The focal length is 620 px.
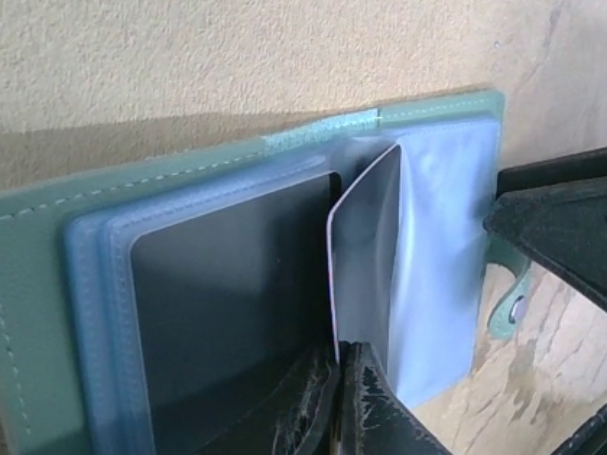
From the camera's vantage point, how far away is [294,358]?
15.5 centimetres

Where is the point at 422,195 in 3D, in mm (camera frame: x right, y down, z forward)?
(35, -9, 179)

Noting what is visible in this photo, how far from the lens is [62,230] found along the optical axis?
0.358 ft

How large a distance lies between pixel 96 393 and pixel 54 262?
0.026m

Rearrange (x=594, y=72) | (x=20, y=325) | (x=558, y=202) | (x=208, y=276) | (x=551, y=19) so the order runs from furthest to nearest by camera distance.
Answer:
(x=594, y=72) > (x=551, y=19) > (x=558, y=202) > (x=208, y=276) > (x=20, y=325)

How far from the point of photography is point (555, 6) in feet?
0.686

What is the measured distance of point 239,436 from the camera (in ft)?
0.285

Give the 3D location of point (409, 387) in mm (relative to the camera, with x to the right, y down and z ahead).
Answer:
(35, 53, 201)

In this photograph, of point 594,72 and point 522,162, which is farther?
point 594,72

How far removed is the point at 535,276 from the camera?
0.261 meters

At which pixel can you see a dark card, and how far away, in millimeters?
(217, 298), 134 millimeters

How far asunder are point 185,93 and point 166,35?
0.037ft

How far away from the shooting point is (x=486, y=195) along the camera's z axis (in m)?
0.199

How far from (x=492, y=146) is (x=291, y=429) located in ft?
0.442

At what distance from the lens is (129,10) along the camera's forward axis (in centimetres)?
11.3

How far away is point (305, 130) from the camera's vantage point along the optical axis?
0.146 m

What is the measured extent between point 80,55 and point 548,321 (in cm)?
24.6

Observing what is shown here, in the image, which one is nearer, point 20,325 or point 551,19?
point 20,325

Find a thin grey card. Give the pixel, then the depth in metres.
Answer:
[372,247], 0.166 metres
